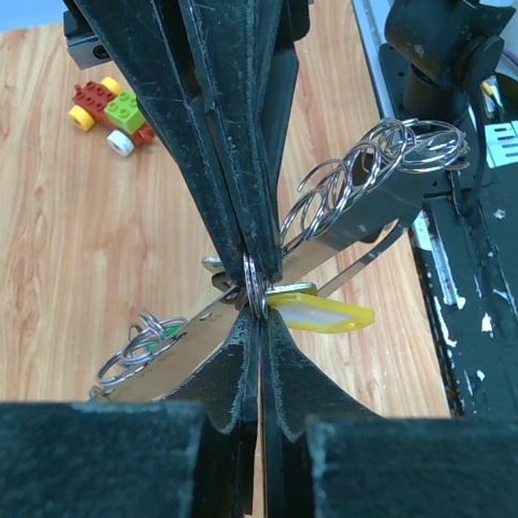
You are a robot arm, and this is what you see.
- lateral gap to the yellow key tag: right: 0.6 inches
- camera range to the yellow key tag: 5.7 inches
